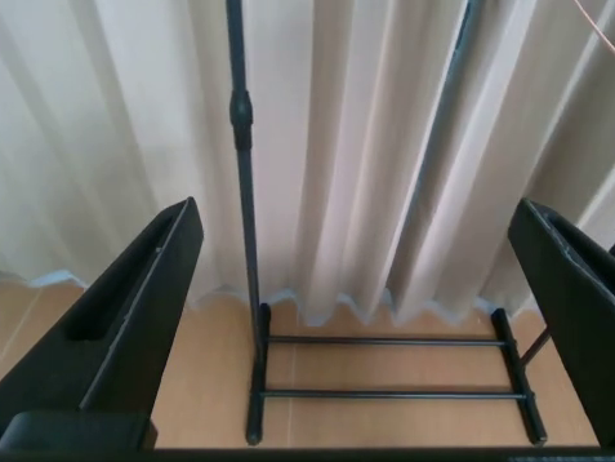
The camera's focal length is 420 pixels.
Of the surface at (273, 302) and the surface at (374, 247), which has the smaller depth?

The surface at (374, 247).

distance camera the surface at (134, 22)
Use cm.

About 70.6 cm from the camera.

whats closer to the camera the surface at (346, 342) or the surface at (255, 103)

the surface at (255, 103)

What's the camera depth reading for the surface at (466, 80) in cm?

Roughly 74.3 cm from the viewpoint.

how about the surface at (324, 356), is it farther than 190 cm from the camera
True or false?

false

